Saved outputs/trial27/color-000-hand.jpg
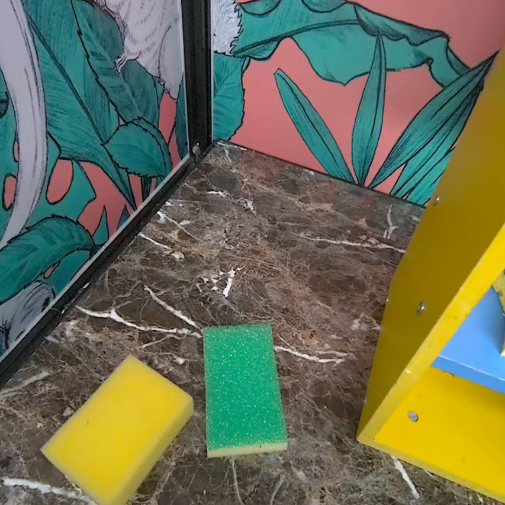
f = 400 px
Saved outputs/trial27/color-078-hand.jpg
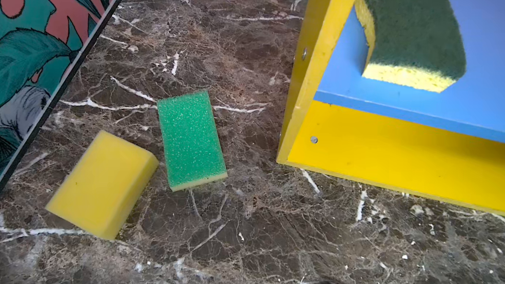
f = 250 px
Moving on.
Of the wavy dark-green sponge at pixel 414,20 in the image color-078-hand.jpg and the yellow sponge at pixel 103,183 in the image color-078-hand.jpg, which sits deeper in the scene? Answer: yellow sponge
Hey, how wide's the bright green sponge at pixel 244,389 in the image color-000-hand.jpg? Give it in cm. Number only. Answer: 6.8
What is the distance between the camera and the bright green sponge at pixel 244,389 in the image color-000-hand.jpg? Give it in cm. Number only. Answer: 36.0
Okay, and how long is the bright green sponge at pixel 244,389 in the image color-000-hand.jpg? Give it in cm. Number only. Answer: 11.6
